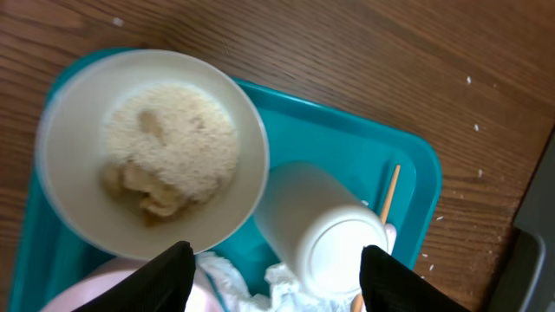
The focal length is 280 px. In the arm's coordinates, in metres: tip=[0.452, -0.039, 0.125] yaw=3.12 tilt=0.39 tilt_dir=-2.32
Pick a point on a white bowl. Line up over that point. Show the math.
White bowl: pixel (55, 130)
Where the gripper would land: (238, 182)
Error right in the image ≈ -0.096 m
Error up in the image ≈ 0.037 m
Image right, in the arm's axes = (cos(yaw), sin(yaw)) = (cos(3.12), sin(3.12)) = (-1.000, 0.022)
Image up, in the arm's axes = (-sin(yaw), cos(yaw)) = (-0.022, -1.000)
Move = error right · image right + error up · image up = -0.096 · (-1.000, 0.022) + 0.037 · (-0.022, -1.000) = (0.095, -0.039) m
Goal = tip + move = (0.452, -0.039) + (0.095, -0.039) = (0.547, -0.078) m
Length of the move = √(0.095² + (-0.039)²) = 0.103 m
Lined up already (within 0.02 m)? 0.103 ≥ 0.02, so no
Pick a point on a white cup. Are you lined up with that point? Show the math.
White cup: pixel (325, 234)
Where the gripper would land: (238, 182)
Error right in the image ≈ 0.038 m
Error up in the image ≈ -0.016 m
Image right, in the arm's axes = (cos(yaw), sin(yaw)) = (cos(3.12), sin(3.12)) = (-1.000, 0.022)
Image up, in the arm's axes = (-sin(yaw), cos(yaw)) = (-0.022, -1.000)
Move = error right · image right + error up · image up = 0.038 · (-1.000, 0.022) + (-0.016) · (-0.022, -1.000) = (-0.038, 0.017) m
Goal = tip + move = (0.452, -0.039) + (-0.038, 0.017) = (0.414, -0.022) m
Length of the move = √((-0.038)² + 0.017²) = 0.042 m
Lined up (within 0.02 m)? 0.042 ≥ 0.02, so no
